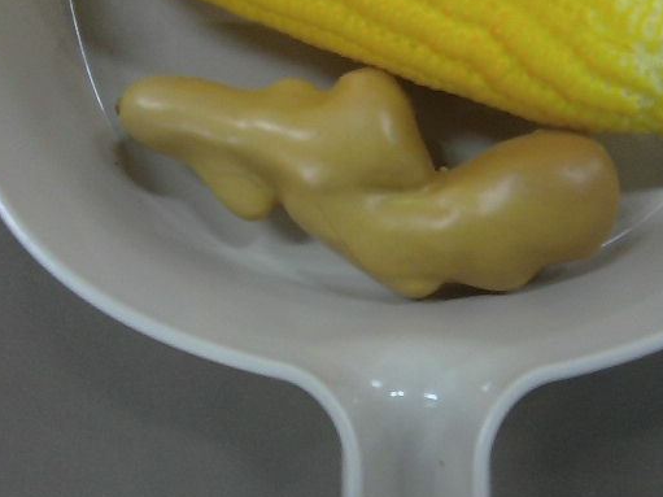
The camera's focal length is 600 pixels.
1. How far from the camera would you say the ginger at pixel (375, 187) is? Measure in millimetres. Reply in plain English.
From the lens, the ginger at pixel (375, 187) is about 148mm away.
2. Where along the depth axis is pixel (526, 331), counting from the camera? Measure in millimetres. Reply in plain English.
Seen from the camera, pixel (526, 331) lies at a depth of 141mm.
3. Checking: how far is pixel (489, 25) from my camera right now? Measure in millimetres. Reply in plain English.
From the lens, pixel (489, 25) is about 140mm away.
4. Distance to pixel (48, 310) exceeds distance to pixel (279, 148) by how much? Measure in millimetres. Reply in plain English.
Pixel (48, 310) sits deeper in the scene than pixel (279, 148), by 50mm.
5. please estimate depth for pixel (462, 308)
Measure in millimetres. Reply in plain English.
The camera sees pixel (462, 308) at a depth of 156mm.
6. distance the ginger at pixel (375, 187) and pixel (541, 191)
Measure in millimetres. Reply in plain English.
The estimated distance from pixel (541, 191) to the ginger at pixel (375, 187) is 40mm.
